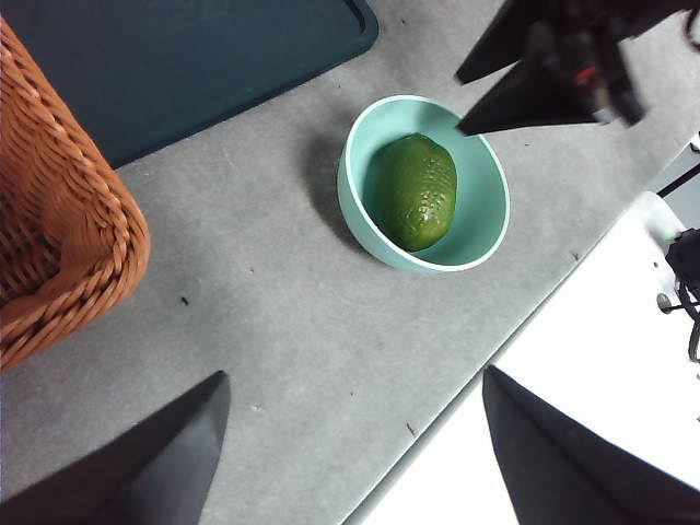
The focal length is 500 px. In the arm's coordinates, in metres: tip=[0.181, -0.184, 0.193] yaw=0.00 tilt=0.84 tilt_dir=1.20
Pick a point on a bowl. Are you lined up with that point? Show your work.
Bowl: pixel (473, 240)
Spot straight below the gripper: (240, 437)
Gap right in the picture ≈ 0.136 m
Gap up in the picture ≈ 0.126 m
Picture right, in the arm's axes = (cos(yaw), sin(yaw)) = (cos(0.00), sin(0.00)) = (1.000, 0.000)
Picture up, in the arm's axes = (-sin(yaw), cos(yaw)) = (0.000, 1.000)
Move = gap right × picture right + gap up × picture up = 0.136 × (1.000, 0.000) + 0.126 × (0.000, 1.000) = (0.136, 0.126) m
Target = tip + move = (0.181, -0.184) + (0.136, 0.126) = (0.317, -0.058) m
Length of the move = √(0.136² + 0.126²) = 0.185 m
Lined up (within 0.02 m)? 0.185 ≥ 0.02, so no
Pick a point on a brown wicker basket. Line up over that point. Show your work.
Brown wicker basket: pixel (73, 230)
Spot straight below the gripper: (240, 437)
Gap right in the picture ≈ -0.095 m
Gap up in the picture ≈ 0.089 m
Picture right, in the arm's axes = (cos(yaw), sin(yaw)) = (cos(0.00), sin(0.00)) = (1.000, 0.000)
Picture up, in the arm's axes = (-sin(yaw), cos(yaw)) = (0.000, 1.000)
Move = gap right × picture right + gap up × picture up = -0.095 × (1.000, 0.000) + 0.089 × (0.000, 1.000) = (-0.095, 0.089) m
Target = tip + move = (0.181, -0.184) + (-0.095, 0.089) = (0.086, -0.095) m
Length of the move = √((-0.095)² + 0.089²) = 0.130 m
Lined up already (within 0.02 m)? 0.130 ≥ 0.02, so no
